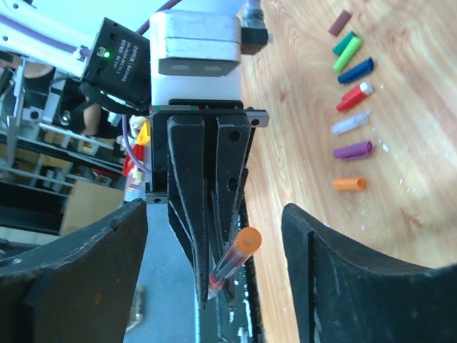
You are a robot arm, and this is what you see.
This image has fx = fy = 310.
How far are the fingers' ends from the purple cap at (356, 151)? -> 8 inches
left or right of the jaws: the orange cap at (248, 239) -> right
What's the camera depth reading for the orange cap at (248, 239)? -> 5 inches
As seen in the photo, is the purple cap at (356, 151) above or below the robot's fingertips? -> above
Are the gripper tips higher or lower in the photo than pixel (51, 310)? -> higher
